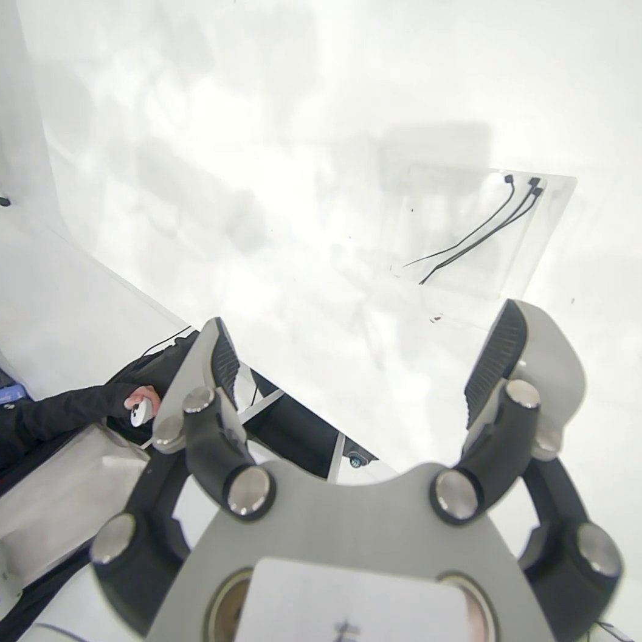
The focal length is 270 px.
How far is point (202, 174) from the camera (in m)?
0.250
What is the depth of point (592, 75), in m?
0.140
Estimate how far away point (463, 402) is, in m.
0.251
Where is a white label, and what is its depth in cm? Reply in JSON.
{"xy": [295, 600], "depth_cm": 4.7}
